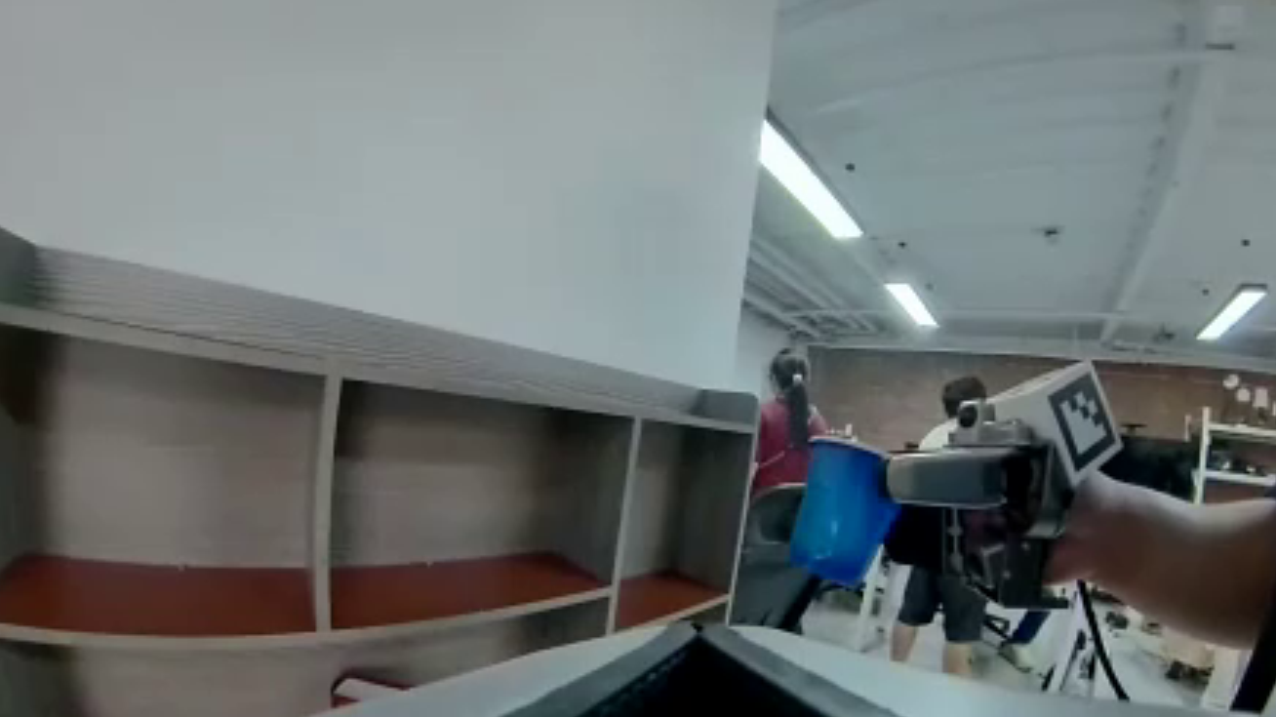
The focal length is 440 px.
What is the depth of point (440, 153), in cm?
41.2
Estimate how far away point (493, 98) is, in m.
0.443
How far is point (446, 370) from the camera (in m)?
0.444
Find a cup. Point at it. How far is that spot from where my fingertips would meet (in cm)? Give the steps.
Where the fingertips would meet: at (722, 615), depth ≈ 11.0 cm
Cup: at (844, 522), depth ≈ 23.4 cm
Forward = object depth − fingertip depth = 23.4 − 11.0 = 12.4 cm
Right of the fingertips ≈ 7.7 cm
Down from the fingertips ≈ 0.7 cm
Distance = √(forward² + right² + down²) = √(12.4² + 7.7² + 0.7²) = 14.6 cm
